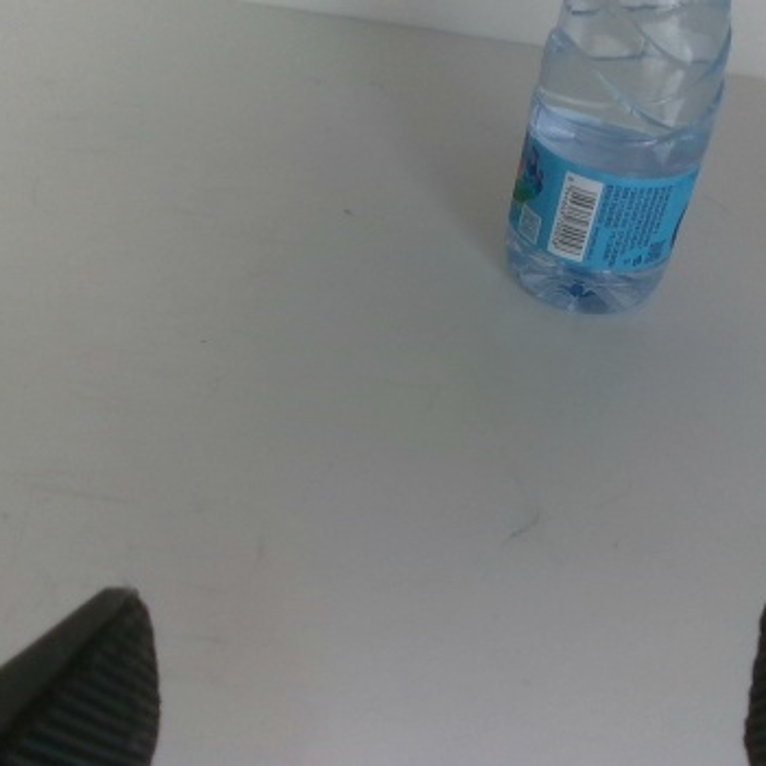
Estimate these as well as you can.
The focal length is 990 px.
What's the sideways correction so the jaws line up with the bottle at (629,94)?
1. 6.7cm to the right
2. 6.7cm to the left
1

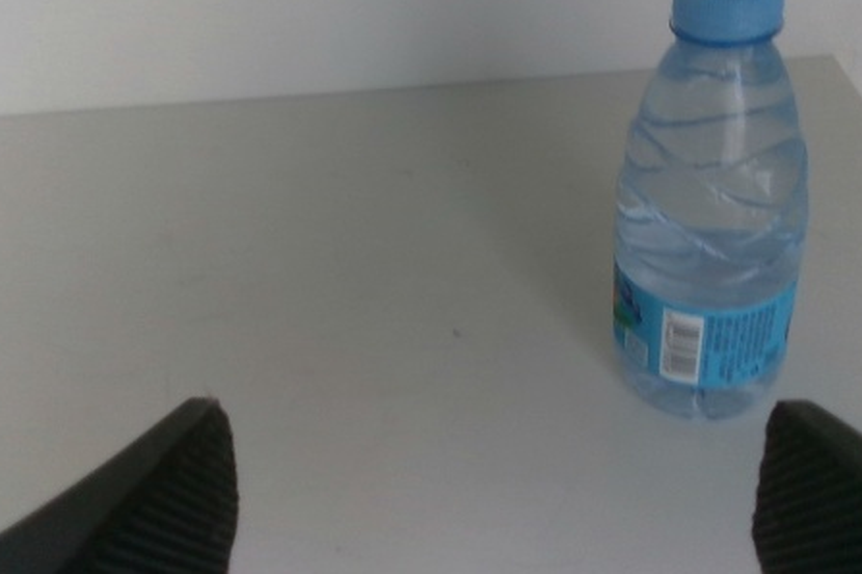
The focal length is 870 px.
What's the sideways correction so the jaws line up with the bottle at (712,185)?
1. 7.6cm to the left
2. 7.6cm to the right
2

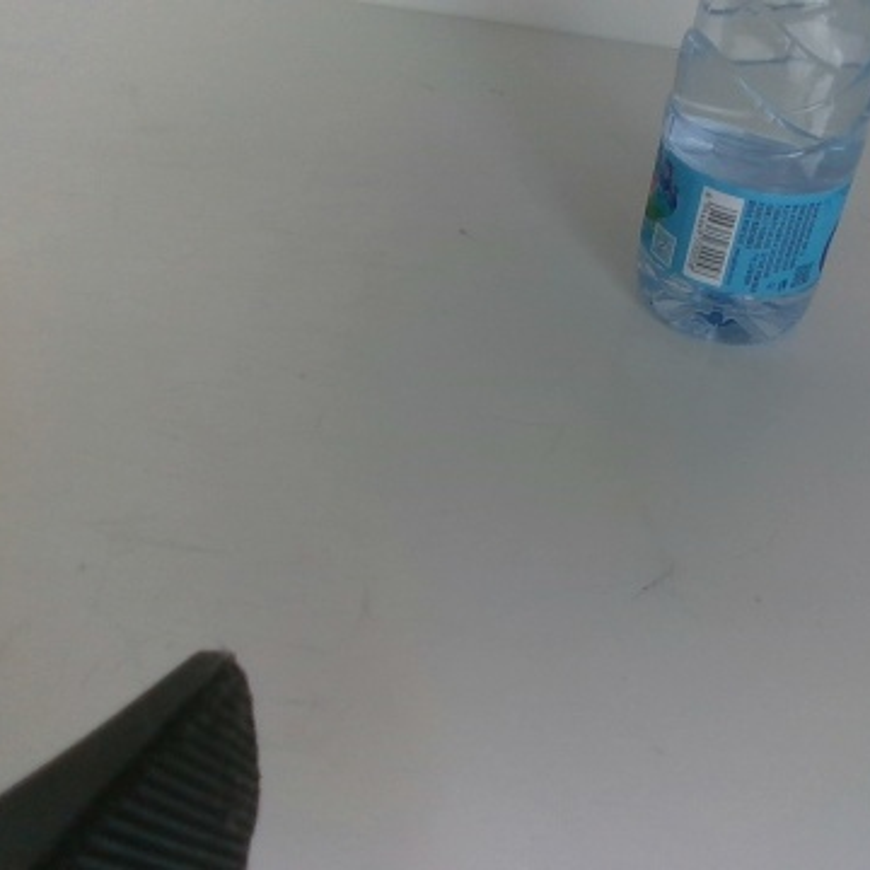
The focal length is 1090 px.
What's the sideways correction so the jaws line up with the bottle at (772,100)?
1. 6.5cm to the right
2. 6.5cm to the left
1

